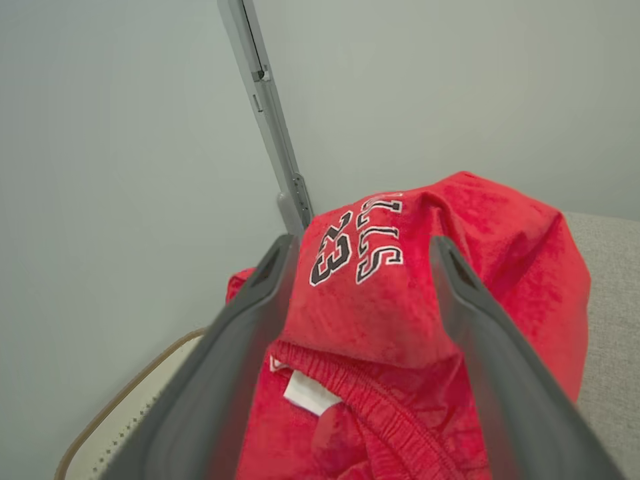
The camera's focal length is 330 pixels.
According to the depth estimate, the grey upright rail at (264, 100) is 693mm from the camera.
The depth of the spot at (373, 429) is 146mm.
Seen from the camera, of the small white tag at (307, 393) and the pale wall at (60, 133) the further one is the pale wall.
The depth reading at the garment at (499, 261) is 151mm.
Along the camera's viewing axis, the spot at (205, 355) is 67mm out.
